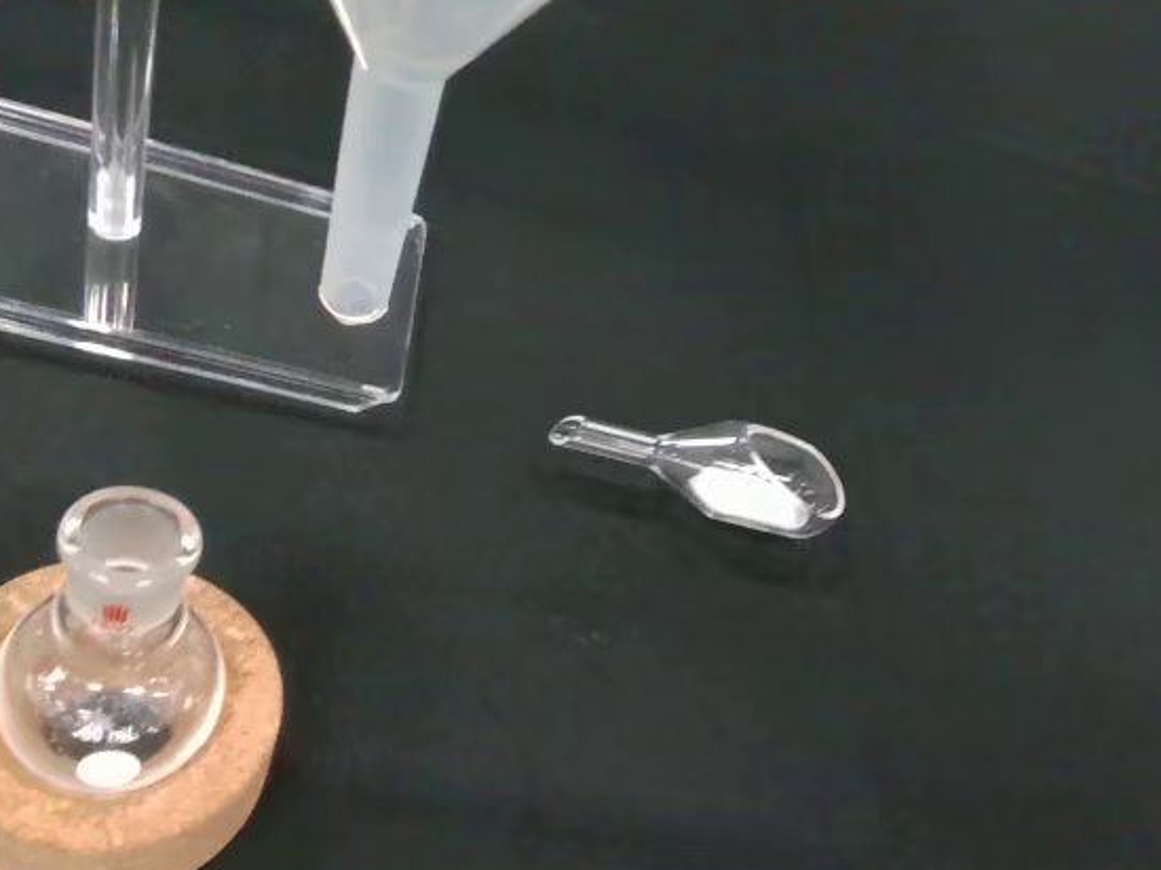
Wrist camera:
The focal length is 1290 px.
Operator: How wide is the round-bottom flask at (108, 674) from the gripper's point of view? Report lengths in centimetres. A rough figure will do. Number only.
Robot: 4
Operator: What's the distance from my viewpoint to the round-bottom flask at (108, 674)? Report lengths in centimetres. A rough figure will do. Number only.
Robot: 28
